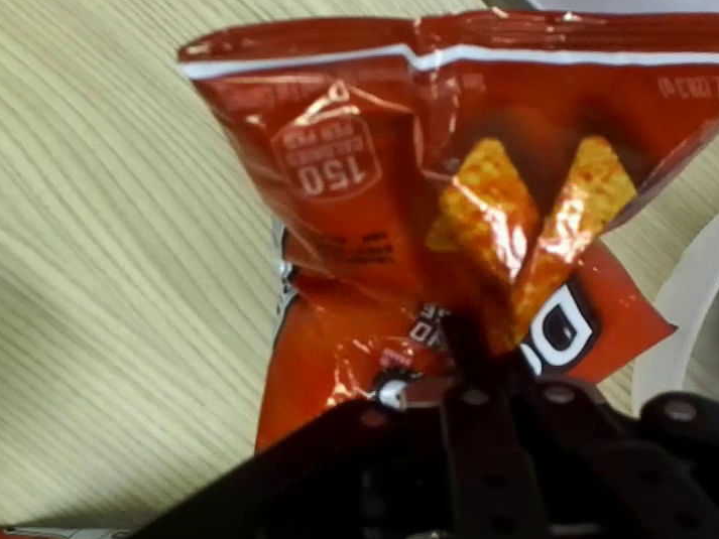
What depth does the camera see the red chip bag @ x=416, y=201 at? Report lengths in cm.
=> Roughly 13.4 centimetres.
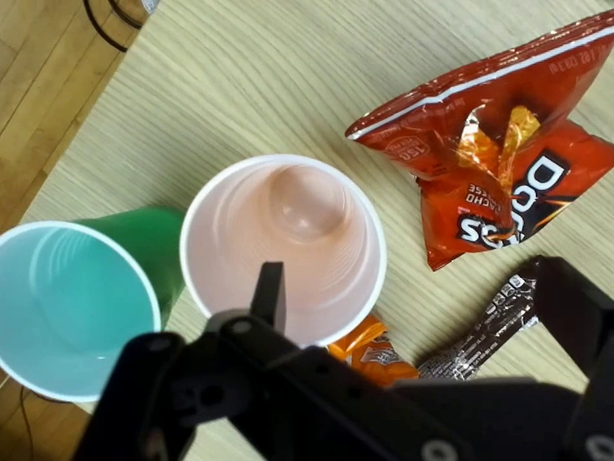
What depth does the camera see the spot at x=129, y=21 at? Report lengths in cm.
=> Roughly 101.6 centimetres.
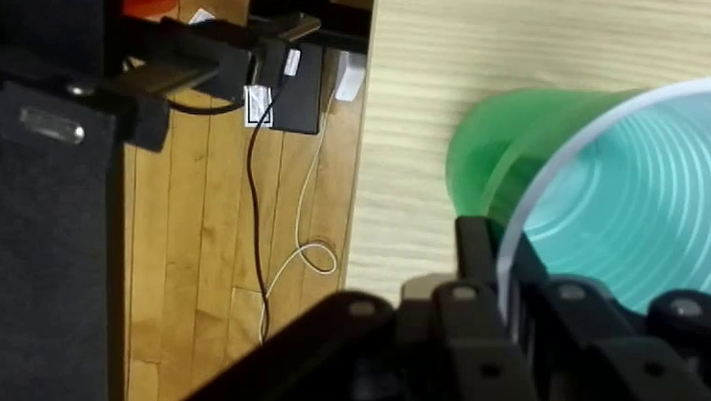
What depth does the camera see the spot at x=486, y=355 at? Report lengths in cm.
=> Roughly 10.2 centimetres.
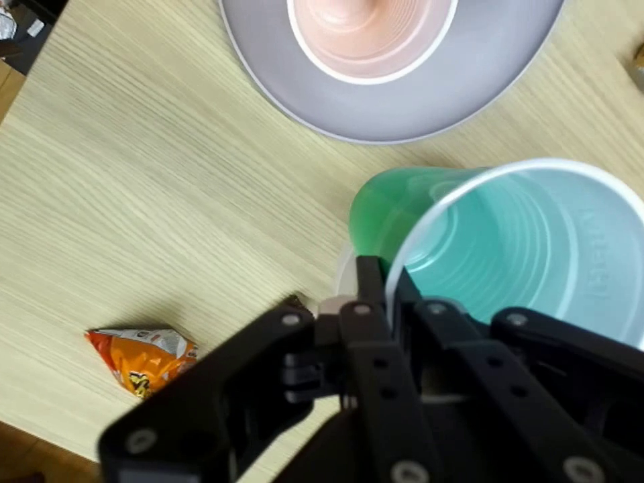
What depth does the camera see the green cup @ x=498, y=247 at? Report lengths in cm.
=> Roughly 22.1 centimetres.
